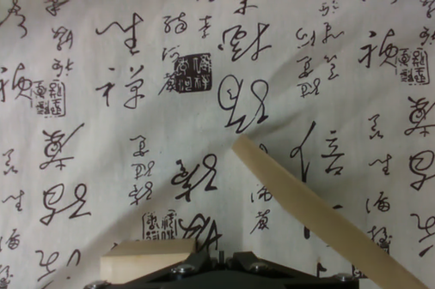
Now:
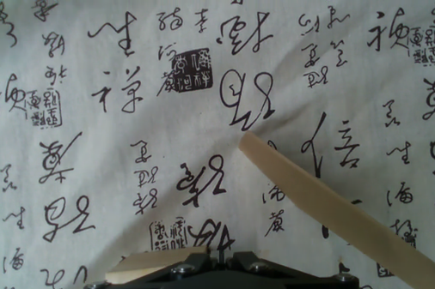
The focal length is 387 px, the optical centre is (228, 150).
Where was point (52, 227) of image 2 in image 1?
[50, 211]
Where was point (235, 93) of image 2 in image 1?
[232, 97]
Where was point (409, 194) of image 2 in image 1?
[387, 203]
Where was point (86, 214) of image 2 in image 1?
[83, 201]
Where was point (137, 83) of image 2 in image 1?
[140, 81]
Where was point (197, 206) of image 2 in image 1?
[189, 200]
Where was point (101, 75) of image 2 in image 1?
[106, 70]
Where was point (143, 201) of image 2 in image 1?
[139, 193]
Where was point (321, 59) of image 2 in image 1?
[315, 71]
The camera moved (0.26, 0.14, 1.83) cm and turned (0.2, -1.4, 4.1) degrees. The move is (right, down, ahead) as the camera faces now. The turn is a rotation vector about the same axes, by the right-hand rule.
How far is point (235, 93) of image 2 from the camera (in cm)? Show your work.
Same point in image 1: (232, 97)
Lens distortion: small
Without the rotation = (232, 97) rotated by (-0.2, 1.4, -4.1) degrees = (238, 98)
Parallax in y = 98 − 93 = 5 px, too small to triangulate
Depth ≈ 29.9 cm
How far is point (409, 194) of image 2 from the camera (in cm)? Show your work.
Same point in image 1: (387, 203)
Lens distortion: small
Without the rotation = (387, 203) rotated by (-0.2, 1.4, -4.1) degrees = (402, 193)
Parallax in x = 402 − 409 = -7 px, too small to triangulate
Depth ≈ 29.4 cm
